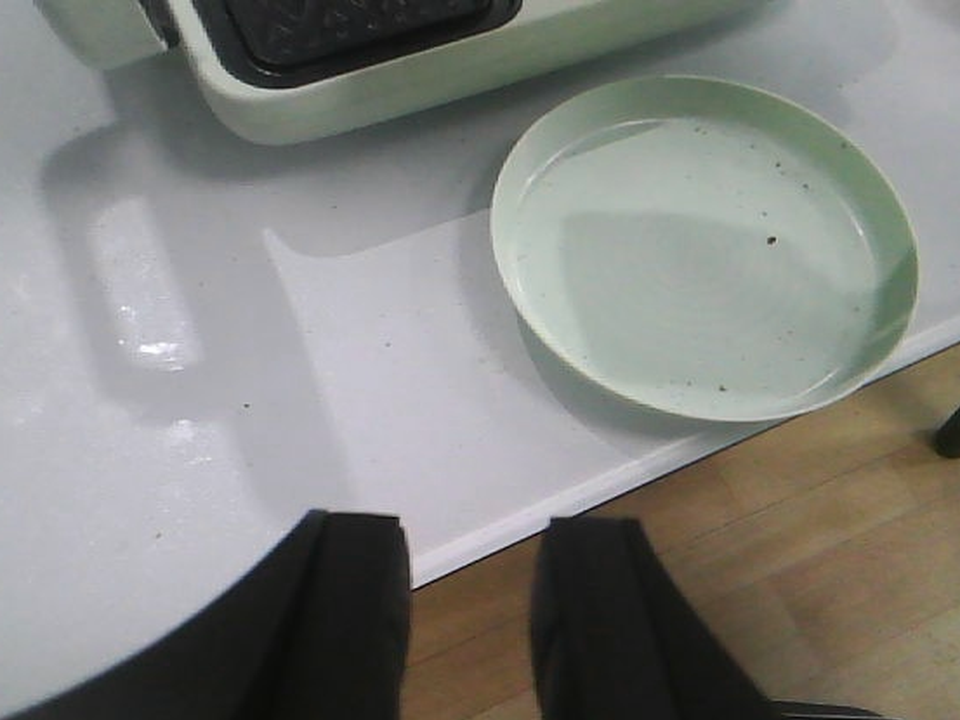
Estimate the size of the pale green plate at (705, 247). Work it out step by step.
Physical span: about 18.1 cm
Opposite edges: (494, 206), (916, 290)
Apparent span = sqrt((916 - 494)^2 + (290 - 206)^2) = 430 px
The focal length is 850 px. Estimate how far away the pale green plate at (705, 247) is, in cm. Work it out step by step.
Depth = focal length * physical span / apparent span = 850 * 18.1 / 430 = 35.8 cm
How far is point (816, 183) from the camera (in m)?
0.399
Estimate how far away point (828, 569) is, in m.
1.112
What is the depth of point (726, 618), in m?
1.078
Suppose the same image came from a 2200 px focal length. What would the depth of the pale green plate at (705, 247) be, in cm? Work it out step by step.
Depth = focal length * physical span / apparent span = 2200 * 18.1 / 430 = 92.6 cm
